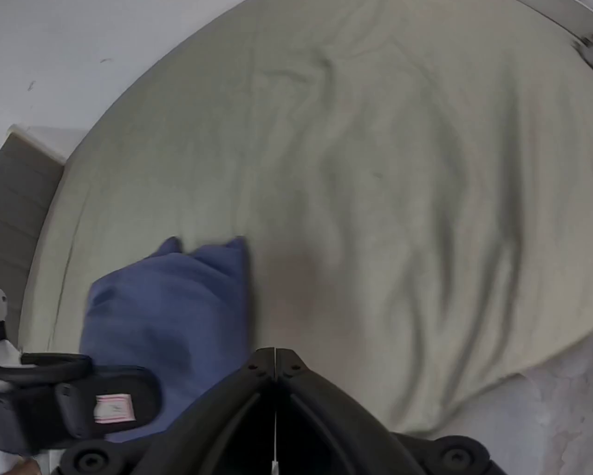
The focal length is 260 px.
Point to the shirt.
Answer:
(172, 308)

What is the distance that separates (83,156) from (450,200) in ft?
3.621

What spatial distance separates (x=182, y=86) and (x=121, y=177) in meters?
0.253

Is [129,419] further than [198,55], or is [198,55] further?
[198,55]

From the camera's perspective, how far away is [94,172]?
0.565 m

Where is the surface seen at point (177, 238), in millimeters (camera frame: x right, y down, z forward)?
(-140, 1, 289)

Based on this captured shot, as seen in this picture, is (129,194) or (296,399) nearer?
(296,399)

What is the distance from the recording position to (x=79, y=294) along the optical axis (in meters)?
0.355

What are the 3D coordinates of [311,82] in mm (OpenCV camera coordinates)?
(23, -199, 305)

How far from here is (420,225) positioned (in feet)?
0.614

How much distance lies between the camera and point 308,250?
0.217 m

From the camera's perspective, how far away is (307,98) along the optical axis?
0.964ft

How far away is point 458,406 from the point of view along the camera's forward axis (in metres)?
0.130

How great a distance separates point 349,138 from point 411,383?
215mm

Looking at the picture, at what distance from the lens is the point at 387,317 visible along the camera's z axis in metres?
0.173

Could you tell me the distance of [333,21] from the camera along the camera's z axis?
1.192 ft

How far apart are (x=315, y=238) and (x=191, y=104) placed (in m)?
0.388

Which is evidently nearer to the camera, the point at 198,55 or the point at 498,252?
the point at 498,252
